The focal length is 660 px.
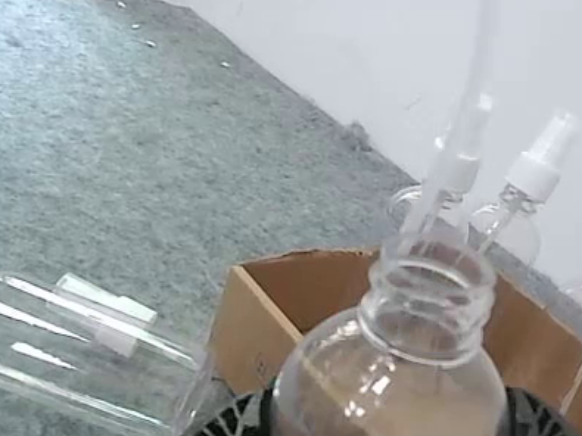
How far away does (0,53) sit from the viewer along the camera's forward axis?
53.0cm

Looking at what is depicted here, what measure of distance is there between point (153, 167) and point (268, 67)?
0.919 feet

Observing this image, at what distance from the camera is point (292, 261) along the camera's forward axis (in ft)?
1.006

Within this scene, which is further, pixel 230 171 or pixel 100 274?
pixel 230 171

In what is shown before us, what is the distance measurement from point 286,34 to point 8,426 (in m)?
0.503

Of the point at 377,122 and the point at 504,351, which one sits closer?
the point at 504,351

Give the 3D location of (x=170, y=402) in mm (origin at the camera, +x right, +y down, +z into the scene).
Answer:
(-51, 78, 283)

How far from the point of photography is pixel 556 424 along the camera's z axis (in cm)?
10.9

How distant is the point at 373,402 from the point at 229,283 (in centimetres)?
17.9

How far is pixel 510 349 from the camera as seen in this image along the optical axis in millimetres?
348

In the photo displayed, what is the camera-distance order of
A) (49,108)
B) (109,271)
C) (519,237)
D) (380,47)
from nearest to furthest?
(519,237) → (109,271) → (49,108) → (380,47)

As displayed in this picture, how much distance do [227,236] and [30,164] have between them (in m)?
0.119

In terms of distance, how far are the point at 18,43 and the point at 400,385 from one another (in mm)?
523

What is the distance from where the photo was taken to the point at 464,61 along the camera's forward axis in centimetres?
53.2

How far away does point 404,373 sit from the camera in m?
0.114

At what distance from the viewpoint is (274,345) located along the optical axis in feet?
0.867

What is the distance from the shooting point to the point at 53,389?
0.272m

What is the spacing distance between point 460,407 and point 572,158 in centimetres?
41.0

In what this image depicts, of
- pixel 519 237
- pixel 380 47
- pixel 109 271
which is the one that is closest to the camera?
pixel 519 237

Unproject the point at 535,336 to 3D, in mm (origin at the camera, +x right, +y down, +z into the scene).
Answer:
(129, 62, 335)

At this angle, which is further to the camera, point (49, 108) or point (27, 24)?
point (27, 24)

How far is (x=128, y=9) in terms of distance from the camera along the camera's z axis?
0.711m

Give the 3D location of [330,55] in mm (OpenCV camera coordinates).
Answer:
(38, -152, 636)
